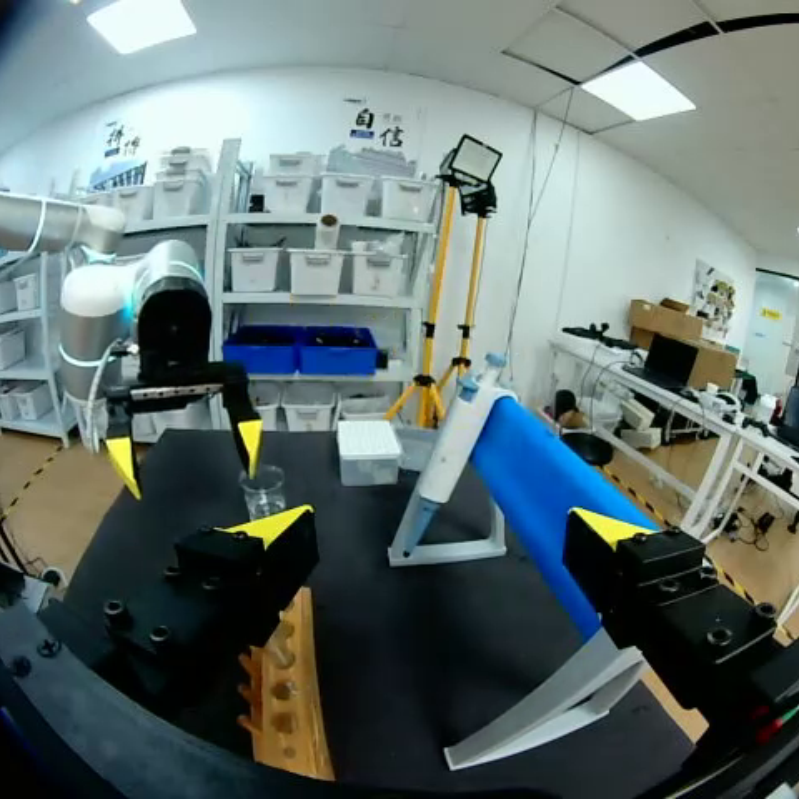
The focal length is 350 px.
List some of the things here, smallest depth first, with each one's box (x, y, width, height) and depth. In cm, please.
1. white storage bin: [336, 421, 65, 65], 57.8 cm
2. white storage bin: [153, 176, 53, 44], 127.8 cm
3. white storage bin: [266, 153, 55, 22], 144.2 cm
4. white storage bin: [261, 175, 54, 38], 152.2 cm
5. white storage bin: [228, 248, 53, 43], 153.8 cm
6. white storage bin: [288, 248, 57, 47], 157.3 cm
7. white storage bin: [321, 173, 54, 45], 157.5 cm
8. blue plastic bin: [223, 325, 80, 50], 162.1 cm
9. white storage bin: [381, 176, 57, 45], 164.4 cm
10. white storage bin: [353, 253, 53, 43], 172.4 cm
11. blue plastic bin: [300, 326, 78, 49], 172.7 cm
12. black laptop: [624, 335, 73, 56], 176.3 cm
13. white storage bin: [281, 383, 55, 48], 189.6 cm
14. white storage bin: [250, 381, 31, 52], 205.9 cm

